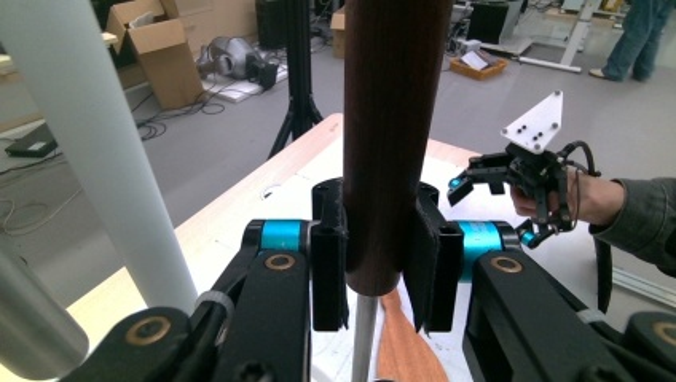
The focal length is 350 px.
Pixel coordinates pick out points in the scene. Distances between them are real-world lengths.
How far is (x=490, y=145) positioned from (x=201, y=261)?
6.080 ft

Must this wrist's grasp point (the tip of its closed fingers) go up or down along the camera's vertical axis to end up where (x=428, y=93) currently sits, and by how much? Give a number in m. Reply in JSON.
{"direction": "up", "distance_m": 0.028}

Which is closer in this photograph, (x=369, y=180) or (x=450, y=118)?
(x=369, y=180)

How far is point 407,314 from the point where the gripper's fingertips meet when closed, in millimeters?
363

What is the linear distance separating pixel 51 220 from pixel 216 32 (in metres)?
2.053

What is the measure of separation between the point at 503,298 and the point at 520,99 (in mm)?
2811

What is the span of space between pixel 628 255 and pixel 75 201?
7.785ft

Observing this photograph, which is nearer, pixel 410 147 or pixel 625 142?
pixel 410 147

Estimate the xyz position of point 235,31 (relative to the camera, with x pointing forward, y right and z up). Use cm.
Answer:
(303.5, -91.0, 140.7)

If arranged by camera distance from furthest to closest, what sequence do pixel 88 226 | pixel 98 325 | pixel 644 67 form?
pixel 644 67
pixel 88 226
pixel 98 325

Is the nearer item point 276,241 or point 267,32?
point 276,241

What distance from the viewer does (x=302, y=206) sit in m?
0.592

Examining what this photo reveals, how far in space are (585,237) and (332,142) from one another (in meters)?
0.500

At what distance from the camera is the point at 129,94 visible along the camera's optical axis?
236.5cm

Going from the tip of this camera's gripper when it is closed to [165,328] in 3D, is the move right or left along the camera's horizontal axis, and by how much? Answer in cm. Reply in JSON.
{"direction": "left", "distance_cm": 3.7}

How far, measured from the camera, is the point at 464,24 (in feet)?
11.275

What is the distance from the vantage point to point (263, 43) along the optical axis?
3165 mm

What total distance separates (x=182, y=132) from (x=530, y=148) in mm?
1982

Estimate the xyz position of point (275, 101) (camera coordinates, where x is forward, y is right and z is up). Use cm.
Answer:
(234.9, -43.1, 60.8)

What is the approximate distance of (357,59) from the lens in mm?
72

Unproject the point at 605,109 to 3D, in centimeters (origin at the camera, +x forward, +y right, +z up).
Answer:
(239.3, 185.9, 56.9)

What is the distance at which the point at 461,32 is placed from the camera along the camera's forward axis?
3.431m

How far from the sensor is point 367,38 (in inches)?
2.70

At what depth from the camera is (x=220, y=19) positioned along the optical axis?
287.6 cm

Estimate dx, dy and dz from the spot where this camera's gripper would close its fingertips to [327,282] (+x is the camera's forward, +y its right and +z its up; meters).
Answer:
(-0.035, -0.012, -0.014)

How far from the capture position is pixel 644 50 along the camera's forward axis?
2699 mm

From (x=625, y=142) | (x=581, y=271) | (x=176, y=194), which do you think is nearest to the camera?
(x=581, y=271)
